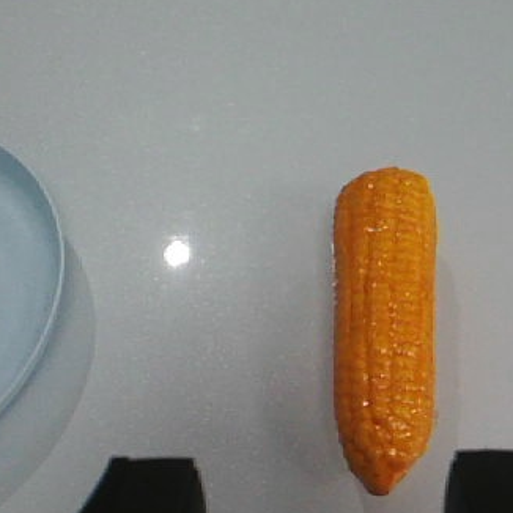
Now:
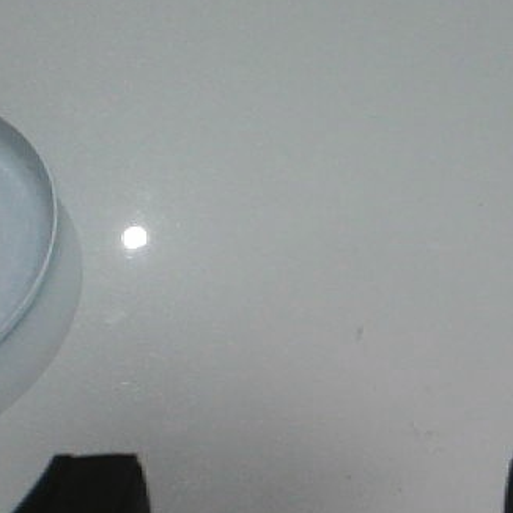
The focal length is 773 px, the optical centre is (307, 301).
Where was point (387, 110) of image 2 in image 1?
[461, 132]
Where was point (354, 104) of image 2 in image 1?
[421, 125]
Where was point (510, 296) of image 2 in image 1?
out of view
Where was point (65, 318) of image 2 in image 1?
[71, 390]
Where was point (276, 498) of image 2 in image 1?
out of view
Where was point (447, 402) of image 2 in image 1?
out of view
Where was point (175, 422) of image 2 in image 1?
out of view
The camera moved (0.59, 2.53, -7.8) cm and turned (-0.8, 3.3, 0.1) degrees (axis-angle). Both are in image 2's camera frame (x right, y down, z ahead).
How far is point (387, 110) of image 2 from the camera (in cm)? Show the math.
Match in image 1: (461, 132)
Lens distortion: small
Corrected for the turn = (461, 132) rotated by (0.8, -3.3, -0.1) degrees = (415, 122)
Parallax in x = 415 - 387 = 28 px
Pixels from centre = 415 - 307 = 108 px
Depth = (focal length * move right - pixels from centre * move ahead) / parallax = (773 * 0.59 - 108 * (-7.8)) / 28 = (456.07 - (-842.4)) / 28 = 1298.47 / 28 = 46.4 cm
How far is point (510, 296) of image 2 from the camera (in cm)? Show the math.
Match in image 1: out of view, so can't triangulate
Depth by eye ~ 41.4 cm
